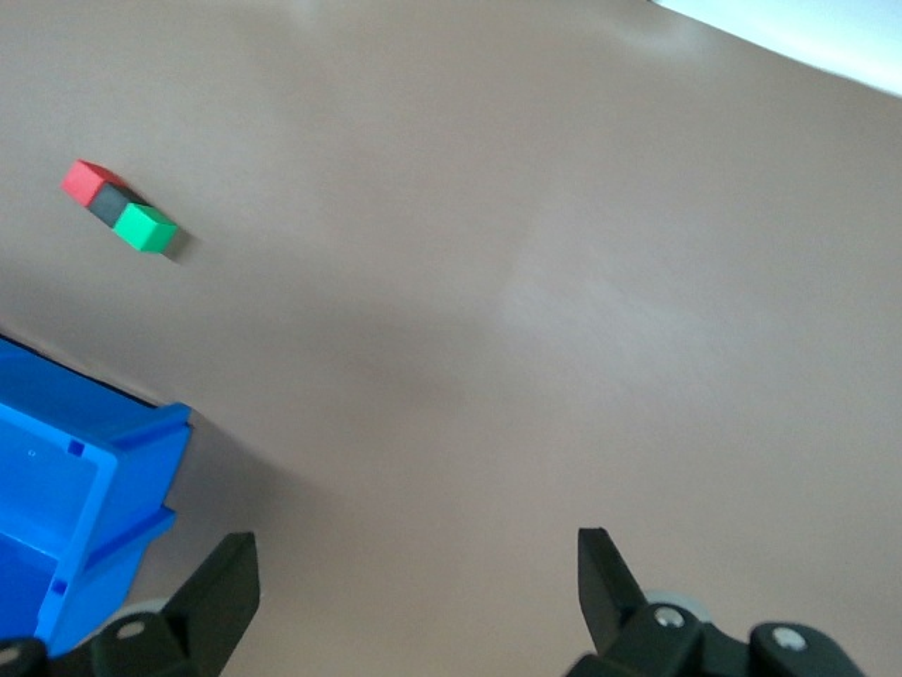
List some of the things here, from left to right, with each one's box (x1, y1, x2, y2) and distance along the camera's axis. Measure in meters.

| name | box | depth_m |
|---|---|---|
| blue plastic bin | [0, 338, 190, 654] | 0.589 |
| red cube | [61, 159, 125, 207] | 0.539 |
| green cube | [113, 203, 178, 252] | 0.534 |

